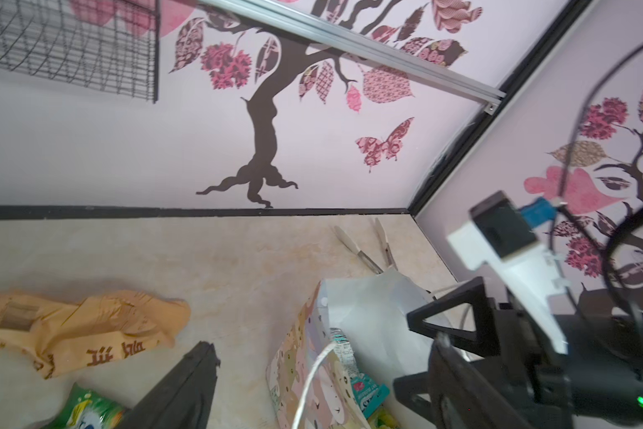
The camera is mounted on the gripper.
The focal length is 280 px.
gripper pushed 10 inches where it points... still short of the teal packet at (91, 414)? No.
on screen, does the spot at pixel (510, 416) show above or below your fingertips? Below.
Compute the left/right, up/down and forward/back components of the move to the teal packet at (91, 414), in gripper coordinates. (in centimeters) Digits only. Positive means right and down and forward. -27.4, 28.3, 13.5
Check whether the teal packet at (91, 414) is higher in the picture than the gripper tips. No.
